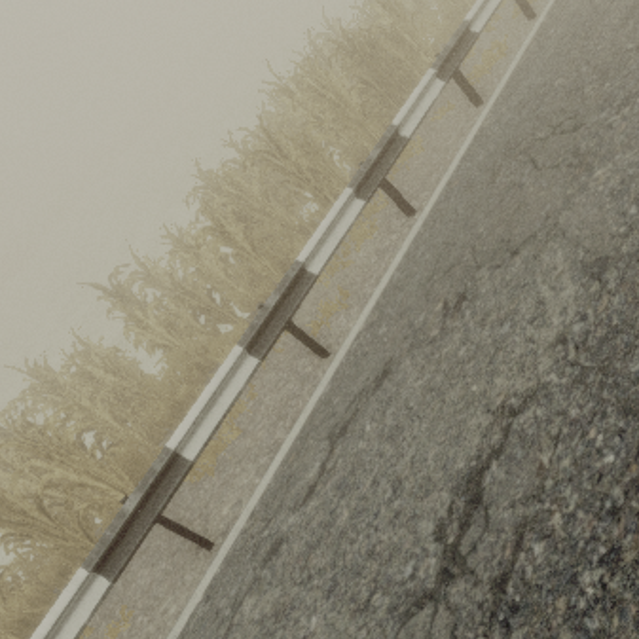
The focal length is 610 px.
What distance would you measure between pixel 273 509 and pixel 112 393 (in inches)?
207

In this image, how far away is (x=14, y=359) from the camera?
27094mm

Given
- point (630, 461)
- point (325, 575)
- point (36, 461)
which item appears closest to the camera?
point (630, 461)

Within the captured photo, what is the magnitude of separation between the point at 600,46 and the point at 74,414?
25.3 ft

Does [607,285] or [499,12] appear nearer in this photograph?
[607,285]

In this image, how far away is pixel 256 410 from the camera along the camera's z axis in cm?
702

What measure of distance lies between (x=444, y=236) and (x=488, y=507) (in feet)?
10.0

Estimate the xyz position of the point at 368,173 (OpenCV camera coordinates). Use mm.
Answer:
(563, -1617, 6508)

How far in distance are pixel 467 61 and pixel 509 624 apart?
28.0ft

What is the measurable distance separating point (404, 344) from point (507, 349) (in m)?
1.23

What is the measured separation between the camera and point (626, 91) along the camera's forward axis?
4.89 metres

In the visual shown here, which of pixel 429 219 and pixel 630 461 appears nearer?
pixel 630 461

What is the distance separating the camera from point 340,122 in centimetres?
915

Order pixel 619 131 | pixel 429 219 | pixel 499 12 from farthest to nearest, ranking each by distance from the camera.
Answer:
pixel 499 12
pixel 429 219
pixel 619 131

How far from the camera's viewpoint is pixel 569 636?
2744 millimetres

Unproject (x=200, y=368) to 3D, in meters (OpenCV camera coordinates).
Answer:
(-1.55, 0.61, 8.89)

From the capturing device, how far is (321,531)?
181 inches

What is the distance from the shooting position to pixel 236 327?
834 cm

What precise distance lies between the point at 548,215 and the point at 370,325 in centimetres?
206

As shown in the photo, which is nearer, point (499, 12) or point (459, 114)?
point (459, 114)

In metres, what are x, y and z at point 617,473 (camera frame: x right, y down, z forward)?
(1.52, 0.77, 2.98)

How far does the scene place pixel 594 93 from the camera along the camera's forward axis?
5304 mm

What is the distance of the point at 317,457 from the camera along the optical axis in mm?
5229
